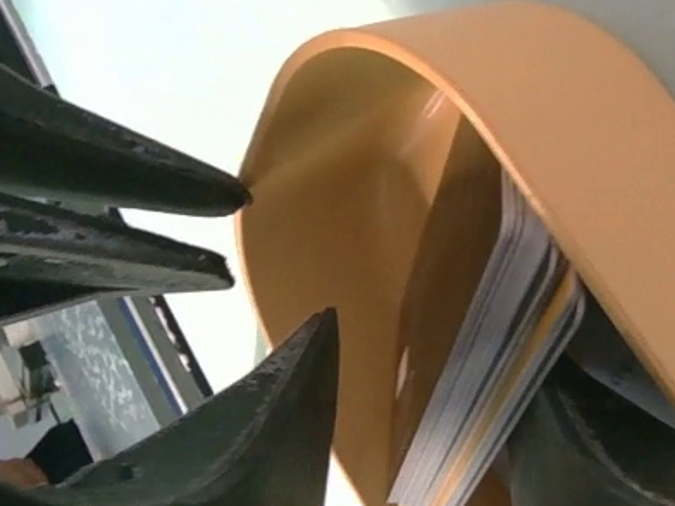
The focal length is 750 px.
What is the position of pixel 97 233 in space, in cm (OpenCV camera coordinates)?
(-4.1, -0.4, 13.5)

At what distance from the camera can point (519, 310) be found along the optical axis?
0.381 ft

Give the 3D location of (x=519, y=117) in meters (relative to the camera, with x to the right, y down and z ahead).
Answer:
(0.024, -0.017, 0.094)

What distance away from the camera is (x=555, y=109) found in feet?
0.32

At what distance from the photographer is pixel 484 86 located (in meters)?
0.10

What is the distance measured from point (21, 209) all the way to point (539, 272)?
0.09 m

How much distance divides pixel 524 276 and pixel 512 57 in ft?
0.11

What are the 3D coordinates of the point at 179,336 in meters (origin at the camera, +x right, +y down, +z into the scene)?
(-0.084, 0.045, 0.415)

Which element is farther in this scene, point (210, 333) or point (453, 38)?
point (210, 333)

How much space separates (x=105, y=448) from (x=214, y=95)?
23.53 inches

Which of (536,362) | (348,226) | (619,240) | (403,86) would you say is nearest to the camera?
(619,240)

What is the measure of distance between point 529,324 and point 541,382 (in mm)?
10

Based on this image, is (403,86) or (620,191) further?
(403,86)

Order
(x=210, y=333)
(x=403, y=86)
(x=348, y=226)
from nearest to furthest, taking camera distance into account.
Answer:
(x=403, y=86) < (x=348, y=226) < (x=210, y=333)

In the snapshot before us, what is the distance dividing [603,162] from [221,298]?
25.5 centimetres

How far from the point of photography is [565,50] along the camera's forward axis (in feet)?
0.35

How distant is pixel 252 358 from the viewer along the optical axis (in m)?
0.33

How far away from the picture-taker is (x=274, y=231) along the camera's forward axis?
0.16 m

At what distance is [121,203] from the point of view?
0.15 m

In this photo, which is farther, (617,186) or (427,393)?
(427,393)

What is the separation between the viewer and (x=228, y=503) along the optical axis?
68mm

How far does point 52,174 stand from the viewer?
0.14 m

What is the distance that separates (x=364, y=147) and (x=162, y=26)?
14.5 cm
